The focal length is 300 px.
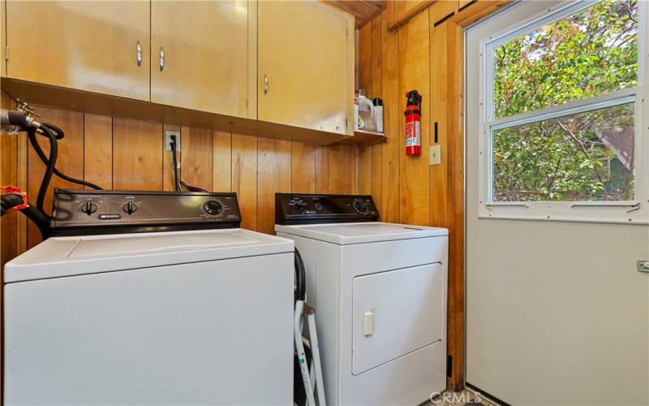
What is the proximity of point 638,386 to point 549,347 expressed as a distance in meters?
0.28

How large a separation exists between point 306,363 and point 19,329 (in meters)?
0.93

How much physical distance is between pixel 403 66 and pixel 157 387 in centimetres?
203

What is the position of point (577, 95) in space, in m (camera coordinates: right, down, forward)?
(1.07, -0.46, 1.27)

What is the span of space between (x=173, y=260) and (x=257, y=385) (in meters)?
0.52

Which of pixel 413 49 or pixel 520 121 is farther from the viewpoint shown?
pixel 413 49

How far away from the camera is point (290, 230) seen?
1581 millimetres

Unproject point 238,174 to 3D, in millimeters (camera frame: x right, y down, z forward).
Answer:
(-520, -168, 1794)

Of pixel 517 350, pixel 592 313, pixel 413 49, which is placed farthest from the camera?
pixel 413 49

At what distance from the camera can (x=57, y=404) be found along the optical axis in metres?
0.71

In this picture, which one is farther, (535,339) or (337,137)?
(337,137)

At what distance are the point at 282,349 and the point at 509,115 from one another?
1.50 metres

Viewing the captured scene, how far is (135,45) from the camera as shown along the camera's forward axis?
123cm

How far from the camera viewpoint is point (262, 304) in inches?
39.4

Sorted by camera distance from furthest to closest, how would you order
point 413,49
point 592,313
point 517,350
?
point 413,49, point 517,350, point 592,313

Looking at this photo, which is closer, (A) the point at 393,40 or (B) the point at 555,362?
(B) the point at 555,362

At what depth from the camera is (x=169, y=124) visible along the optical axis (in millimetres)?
1599

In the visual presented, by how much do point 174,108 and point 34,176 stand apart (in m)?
0.68

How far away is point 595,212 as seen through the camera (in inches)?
47.0

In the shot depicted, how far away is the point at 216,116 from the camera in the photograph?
1461 mm

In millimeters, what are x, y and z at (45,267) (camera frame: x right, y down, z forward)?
(-659, 152, 703)

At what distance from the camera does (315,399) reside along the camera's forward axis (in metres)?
1.29

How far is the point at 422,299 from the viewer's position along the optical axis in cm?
147
